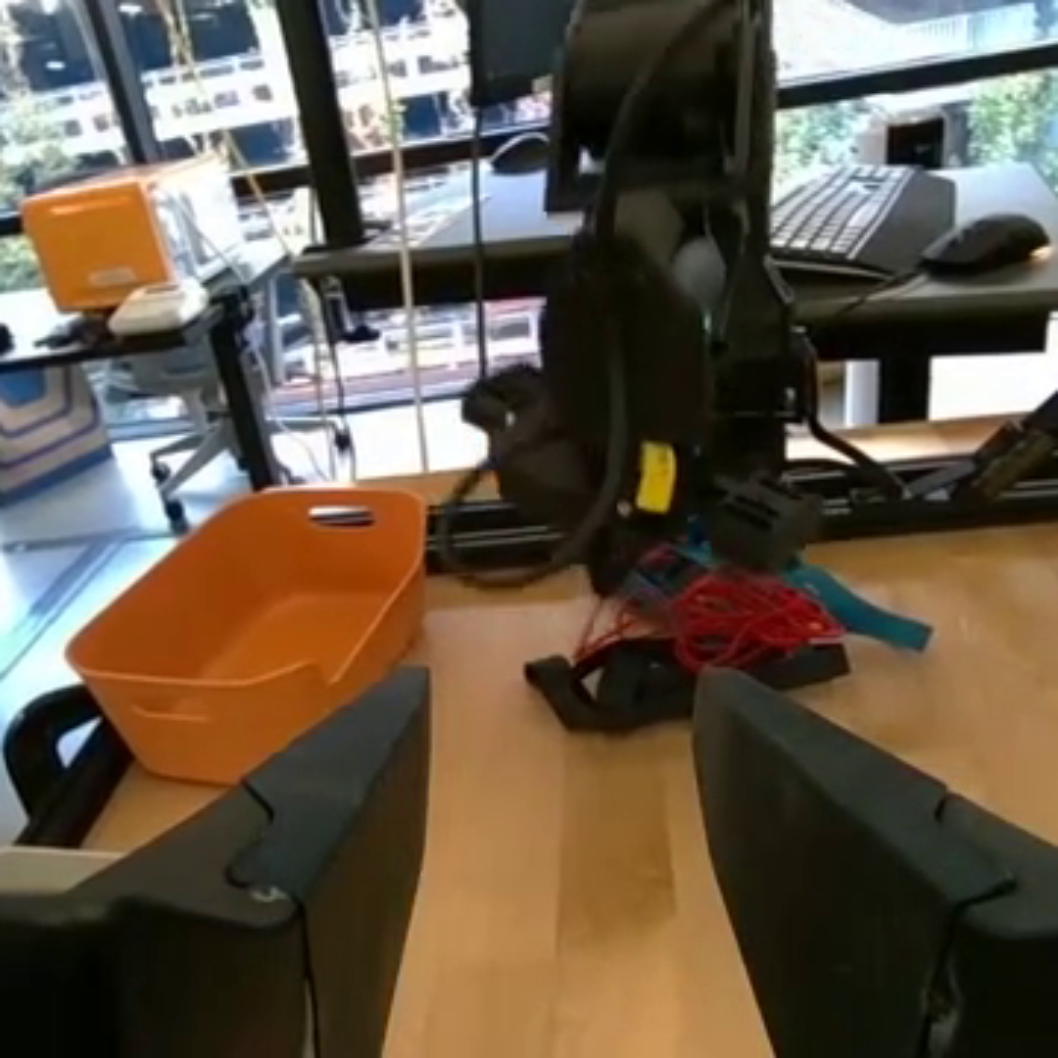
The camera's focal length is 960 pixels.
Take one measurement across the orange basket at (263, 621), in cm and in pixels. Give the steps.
True size ≈ 21.7 cm
Edges: (115, 724), (424, 509)
Size in the image = sqrt((424 - 115)^2 + (724 - 509)^2) = 376 px
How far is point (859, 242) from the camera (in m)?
0.89
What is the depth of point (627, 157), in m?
0.35
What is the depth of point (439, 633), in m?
0.58
